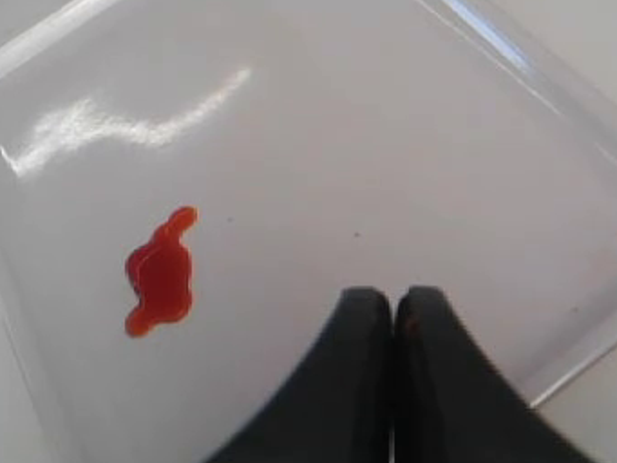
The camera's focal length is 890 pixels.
[request] Who's closer to the camera, the spot at pixel [116, 458] or the spot at pixel [230, 165]?
[reply] the spot at pixel [116, 458]
[request] Who's closer to the camera, the spot at pixel [109, 382] or the spot at pixel [109, 160]?
[reply] the spot at pixel [109, 382]
[request] Who's closer to the camera, the spot at pixel [151, 391] or the spot at pixel [102, 176]?
[reply] the spot at pixel [151, 391]
[request] The spot at pixel [270, 132] — depth? Report lengths in centimetres.
[reply] 31.7cm
